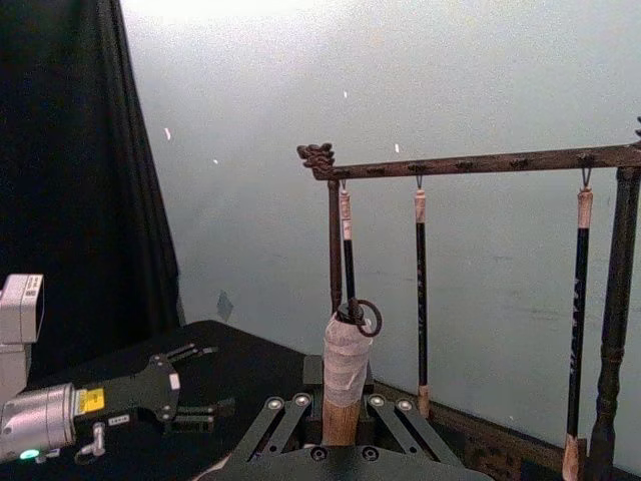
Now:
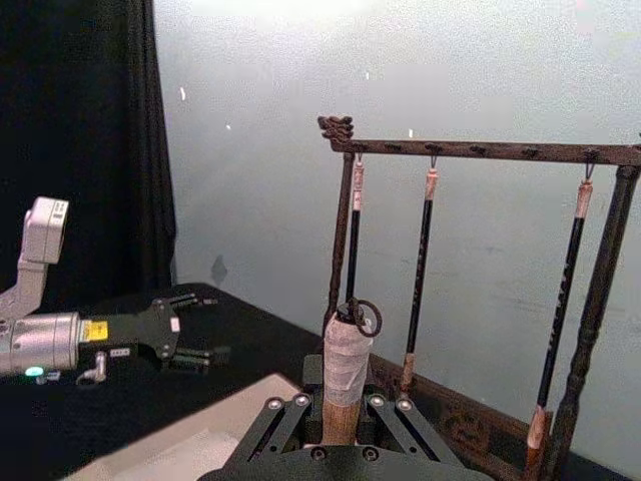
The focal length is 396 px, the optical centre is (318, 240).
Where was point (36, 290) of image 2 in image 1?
[20, 370]
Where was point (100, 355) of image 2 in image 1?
[98, 426]
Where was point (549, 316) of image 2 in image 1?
[568, 323]
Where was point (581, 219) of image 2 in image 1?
[585, 229]
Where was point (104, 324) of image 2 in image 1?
[100, 391]
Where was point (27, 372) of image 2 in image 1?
[22, 456]
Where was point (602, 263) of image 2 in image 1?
[615, 274]
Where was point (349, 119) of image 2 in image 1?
[328, 146]
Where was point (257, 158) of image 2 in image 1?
[248, 190]
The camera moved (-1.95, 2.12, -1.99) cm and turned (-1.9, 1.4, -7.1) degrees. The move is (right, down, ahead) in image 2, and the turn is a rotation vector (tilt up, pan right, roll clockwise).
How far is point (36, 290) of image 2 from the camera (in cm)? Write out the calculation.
Match in image 1: (20, 370)
Lens distortion: small
With the camera's turn undone = (20, 370) rotated by (1.9, -1.4, 7.1) degrees = (-6, 319)
Disparity in x = -6 - 36 = -42 px
Pixels from centre = -6 - 318 = -324 px
Depth = (focal length × move right - pixels from centre × move ahead) / disparity = (396 × (-1.95) - (-324) × (-1.99)) / (-42) = (-772.2 - 644.76) / (-42) = -1416.96 / (-42) = 33.7 cm
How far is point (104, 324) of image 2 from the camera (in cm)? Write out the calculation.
Match in image 1: (100, 391)
Lens distortion: small
With the camera's turn undone = (100, 391) rotated by (1.9, -1.4, 7.1) degrees = (73, 350)
Disparity in x = 73 - 104 = -31 px
Pixels from centre = 73 - 318 = -245 px
Depth = (focal length × move right - pixels from centre × move ahead) / disparity = (396 × (-1.95) - (-245) × (-1.99)) / (-31) = (-772.2 - 487.55) / (-31) = -1259.75 / (-31) = 40.6 cm
